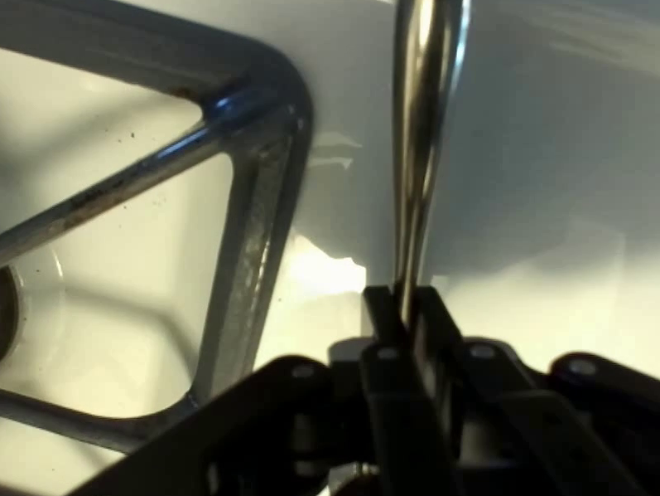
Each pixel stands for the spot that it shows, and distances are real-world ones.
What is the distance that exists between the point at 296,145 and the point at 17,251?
0.08m

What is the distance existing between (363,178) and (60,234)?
86 mm

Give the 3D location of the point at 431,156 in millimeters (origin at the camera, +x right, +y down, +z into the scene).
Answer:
(26, -23, 155)

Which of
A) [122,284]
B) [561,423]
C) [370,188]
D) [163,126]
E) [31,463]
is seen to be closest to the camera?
[561,423]

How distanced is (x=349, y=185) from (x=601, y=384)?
8.7cm

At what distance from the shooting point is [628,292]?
0.18 m

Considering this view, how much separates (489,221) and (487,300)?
2.6 centimetres

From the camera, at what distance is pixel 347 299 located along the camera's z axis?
193mm

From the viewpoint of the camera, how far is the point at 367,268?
18.8 centimetres

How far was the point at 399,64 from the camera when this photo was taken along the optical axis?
15.4 centimetres

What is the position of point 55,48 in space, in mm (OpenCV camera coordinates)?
(-76, -55, 165)

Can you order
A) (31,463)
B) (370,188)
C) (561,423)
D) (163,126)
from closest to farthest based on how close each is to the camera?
(561,423) → (370,188) → (163,126) → (31,463)

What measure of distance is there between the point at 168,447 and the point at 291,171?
97 millimetres

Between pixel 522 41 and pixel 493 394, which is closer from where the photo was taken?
pixel 493 394

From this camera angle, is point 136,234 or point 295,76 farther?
point 136,234

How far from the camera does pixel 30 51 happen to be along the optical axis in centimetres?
16.6

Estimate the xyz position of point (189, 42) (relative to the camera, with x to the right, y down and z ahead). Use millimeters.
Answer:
(-38, -55, 161)

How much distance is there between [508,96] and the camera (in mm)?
160

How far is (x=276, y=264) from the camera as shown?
190 millimetres

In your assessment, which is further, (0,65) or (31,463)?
(31,463)

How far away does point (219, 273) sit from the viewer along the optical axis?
19.8 cm

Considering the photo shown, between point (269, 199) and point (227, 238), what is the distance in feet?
0.07

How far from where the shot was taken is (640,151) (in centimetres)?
16.1
